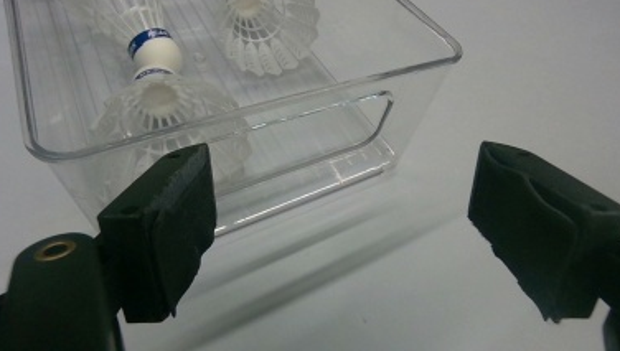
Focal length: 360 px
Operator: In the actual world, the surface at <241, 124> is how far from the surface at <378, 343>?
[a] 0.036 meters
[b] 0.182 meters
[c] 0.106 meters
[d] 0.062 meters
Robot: c
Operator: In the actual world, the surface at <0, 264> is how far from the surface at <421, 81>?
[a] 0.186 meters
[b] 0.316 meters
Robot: a
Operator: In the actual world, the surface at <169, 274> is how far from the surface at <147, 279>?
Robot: 0.005 meters.
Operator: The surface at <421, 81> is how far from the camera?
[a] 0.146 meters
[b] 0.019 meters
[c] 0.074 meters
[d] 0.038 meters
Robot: a
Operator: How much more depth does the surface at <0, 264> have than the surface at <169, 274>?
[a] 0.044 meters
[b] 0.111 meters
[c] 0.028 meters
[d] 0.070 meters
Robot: d
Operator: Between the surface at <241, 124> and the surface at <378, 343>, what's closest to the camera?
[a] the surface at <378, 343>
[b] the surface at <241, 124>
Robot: b
